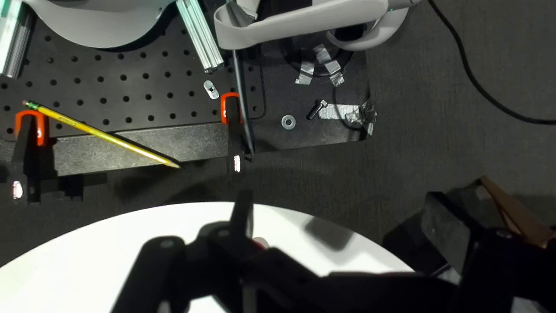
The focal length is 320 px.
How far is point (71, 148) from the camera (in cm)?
43.3
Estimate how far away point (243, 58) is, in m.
0.466
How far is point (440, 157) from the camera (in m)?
1.296
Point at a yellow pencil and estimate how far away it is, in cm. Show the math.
Location: (53, 114)
Edges: (23, 102), (178, 167)
Apparent size = sqrt((178 - 23)^2 + (167 - 102)^2) = 168 px
Real size ≈ 21.5 cm
Depth = focal length * real size / apparent size = 320 * 21.5 / 168 = 41.0 cm
